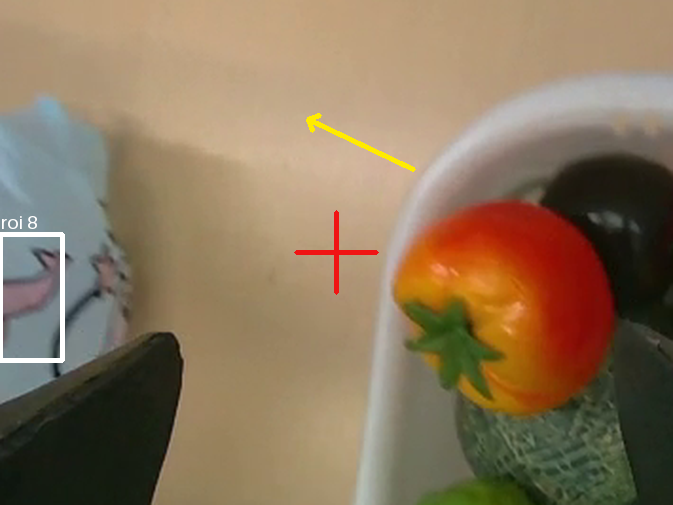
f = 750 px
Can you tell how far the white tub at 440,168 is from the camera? Roughly 293 mm.
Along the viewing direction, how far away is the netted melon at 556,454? Roughly 292 mm.
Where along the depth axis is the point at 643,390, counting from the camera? Roughly 126 mm.
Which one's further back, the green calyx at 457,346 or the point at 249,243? The point at 249,243.
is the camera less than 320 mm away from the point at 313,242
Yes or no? No.
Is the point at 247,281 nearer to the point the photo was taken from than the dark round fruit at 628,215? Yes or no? No.
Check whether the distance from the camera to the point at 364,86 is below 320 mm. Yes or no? No.
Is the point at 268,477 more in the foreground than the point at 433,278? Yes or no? No.
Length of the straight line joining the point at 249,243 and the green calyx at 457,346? Roughly 262 mm.
